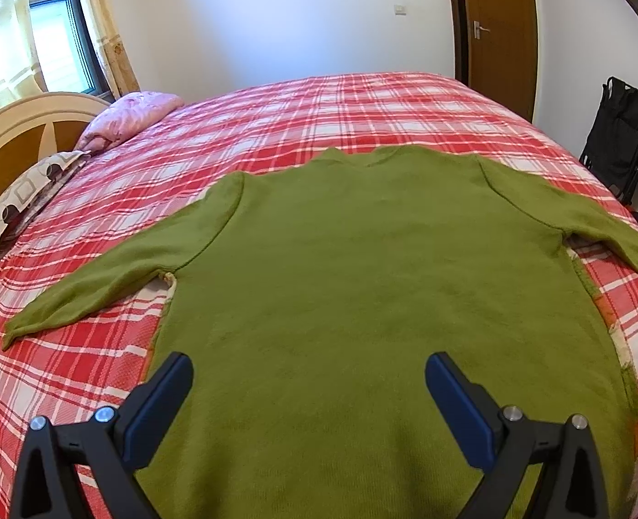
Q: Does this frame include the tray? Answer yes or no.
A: No.
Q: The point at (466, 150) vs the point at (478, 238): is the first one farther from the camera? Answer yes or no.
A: Yes.
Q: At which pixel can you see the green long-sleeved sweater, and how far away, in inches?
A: (361, 282), 8.5 inches
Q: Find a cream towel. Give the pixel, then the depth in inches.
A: I don't see a cream towel.
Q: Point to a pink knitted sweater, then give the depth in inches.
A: I can't answer that: there isn't a pink knitted sweater in the photo.
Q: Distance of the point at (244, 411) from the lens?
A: 5.9 inches.
